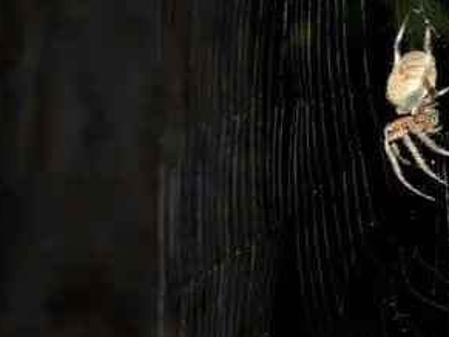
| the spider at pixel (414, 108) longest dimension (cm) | 4.0 |
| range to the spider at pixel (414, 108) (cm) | 34.5 |
